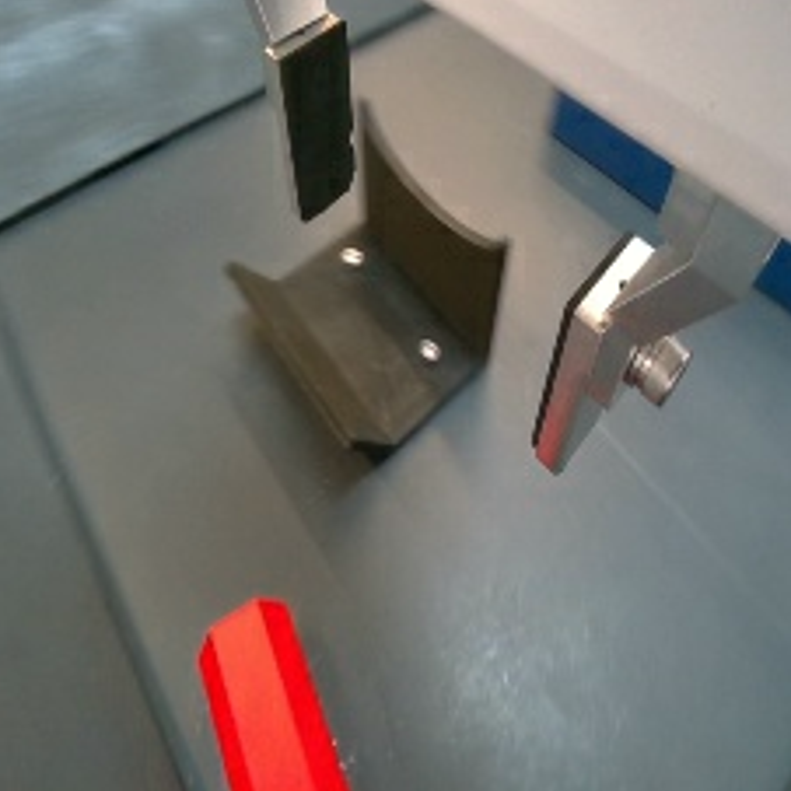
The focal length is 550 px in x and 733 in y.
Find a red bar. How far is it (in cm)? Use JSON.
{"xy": [285, 771], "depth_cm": 20.1}
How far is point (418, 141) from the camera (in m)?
0.426
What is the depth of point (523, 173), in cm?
41.0
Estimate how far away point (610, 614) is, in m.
0.265
